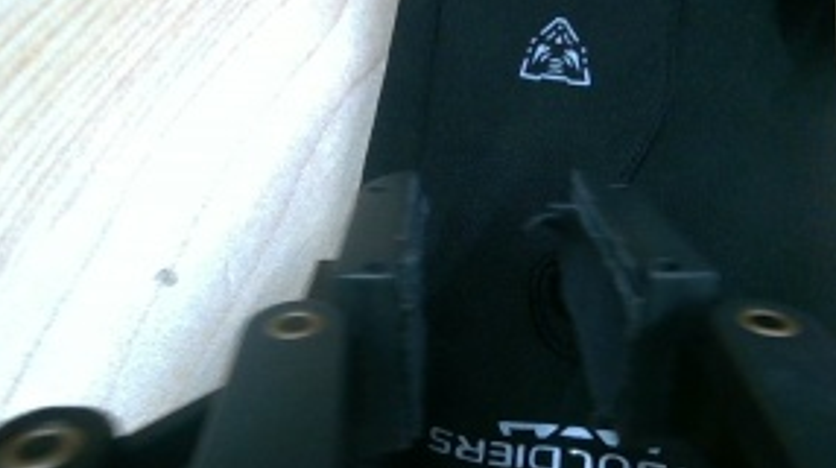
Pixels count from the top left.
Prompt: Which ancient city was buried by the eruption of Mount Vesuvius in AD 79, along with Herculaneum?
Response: Pompeii

Prompt: Give me the width of the white triangular emblem at pixel [556, 48], please. Report lengths in centimeters.
Response: roughly 1.4 centimeters

Prompt: In this picture, how far from the camera is the white triangular emblem at pixel [556, 48]? Report lengths in centimeters.
Response: It's roughly 13.3 centimeters from the lens.

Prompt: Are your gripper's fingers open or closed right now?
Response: They are open, with a gap between them.

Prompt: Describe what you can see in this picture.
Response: Two dark gripper fingers reach over black fabric with white printing on it, next to a pale, brightly lit surface with faint wood-like lines.

